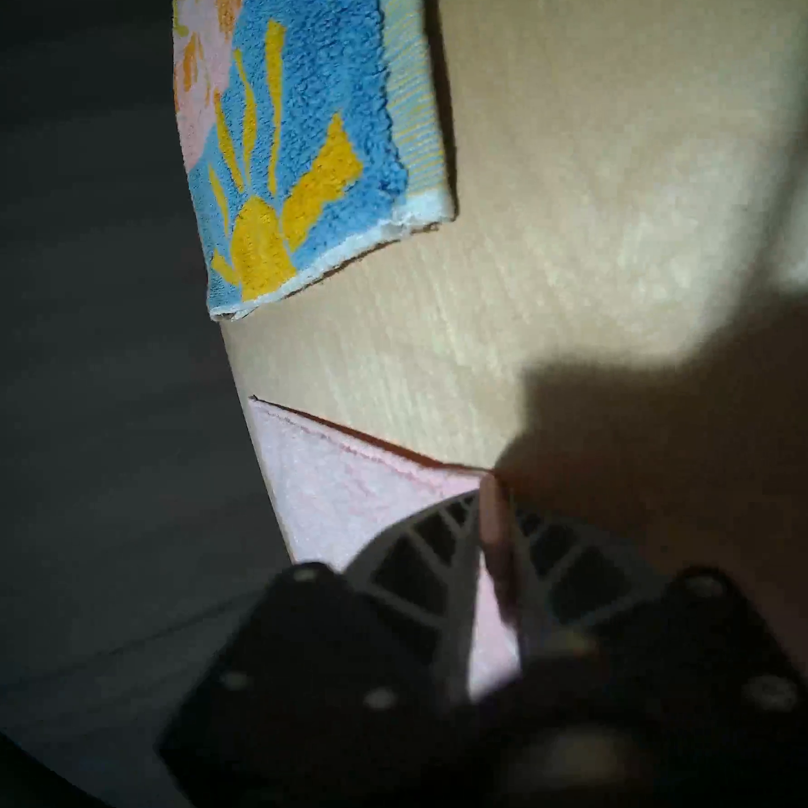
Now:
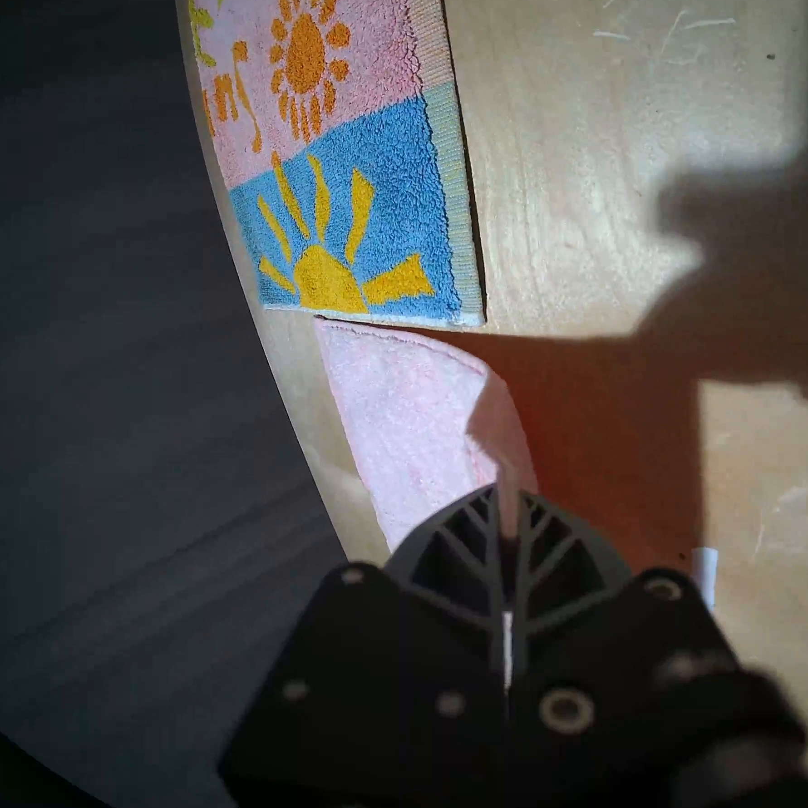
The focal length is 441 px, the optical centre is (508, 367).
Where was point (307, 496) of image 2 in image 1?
hidden
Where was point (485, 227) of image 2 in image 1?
[449, 5]
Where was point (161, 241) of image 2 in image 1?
[174, 289]
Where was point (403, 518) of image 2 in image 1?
hidden
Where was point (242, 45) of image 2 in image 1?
out of view
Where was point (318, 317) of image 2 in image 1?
[262, 317]
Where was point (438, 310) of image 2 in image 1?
[370, 205]
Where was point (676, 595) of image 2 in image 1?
on the gripper
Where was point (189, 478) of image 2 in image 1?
[183, 548]
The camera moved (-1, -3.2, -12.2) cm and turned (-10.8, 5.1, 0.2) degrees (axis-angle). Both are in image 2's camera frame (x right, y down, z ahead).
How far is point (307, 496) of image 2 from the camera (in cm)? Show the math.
In image 1: hidden, so can't triangulate
Depth by eye ≈ 111.4 cm
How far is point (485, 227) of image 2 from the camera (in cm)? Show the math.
In image 1: (449, 5)
Lens distortion: too large to triangulate
Depth by eye ≈ 19.1 cm
